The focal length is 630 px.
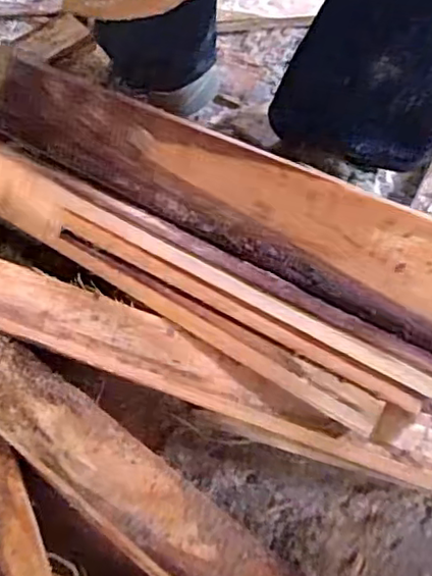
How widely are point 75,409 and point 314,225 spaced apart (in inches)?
9.19

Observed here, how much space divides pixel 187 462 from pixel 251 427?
6.5 cm

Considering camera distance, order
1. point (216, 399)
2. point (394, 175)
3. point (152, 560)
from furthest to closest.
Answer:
1. point (394, 175)
2. point (216, 399)
3. point (152, 560)

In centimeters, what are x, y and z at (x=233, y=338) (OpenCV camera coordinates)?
(1.3, 4.4, 56.6)

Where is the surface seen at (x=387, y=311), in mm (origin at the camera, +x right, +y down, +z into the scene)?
(148, 19, 591)

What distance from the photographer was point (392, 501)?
0.588 meters

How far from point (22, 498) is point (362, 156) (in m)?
0.440

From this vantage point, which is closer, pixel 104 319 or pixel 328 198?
pixel 328 198

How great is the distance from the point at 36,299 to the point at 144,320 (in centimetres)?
9.6

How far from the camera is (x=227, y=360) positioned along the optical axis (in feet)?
1.847

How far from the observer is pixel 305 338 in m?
0.559

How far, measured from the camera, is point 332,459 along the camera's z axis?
1.865ft

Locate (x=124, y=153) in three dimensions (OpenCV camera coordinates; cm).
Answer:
(-8.2, -11.9, 54.7)

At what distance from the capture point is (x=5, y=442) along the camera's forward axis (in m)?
0.485

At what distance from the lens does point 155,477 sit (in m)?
0.487

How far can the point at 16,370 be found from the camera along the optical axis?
500 mm

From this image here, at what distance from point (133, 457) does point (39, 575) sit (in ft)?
0.349

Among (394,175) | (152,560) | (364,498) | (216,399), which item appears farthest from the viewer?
(394,175)

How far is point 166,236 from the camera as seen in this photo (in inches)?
23.24

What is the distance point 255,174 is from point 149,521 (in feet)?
0.885

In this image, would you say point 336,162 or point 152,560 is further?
point 336,162

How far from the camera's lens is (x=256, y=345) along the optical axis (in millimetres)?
560

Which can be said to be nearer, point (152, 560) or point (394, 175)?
point (152, 560)
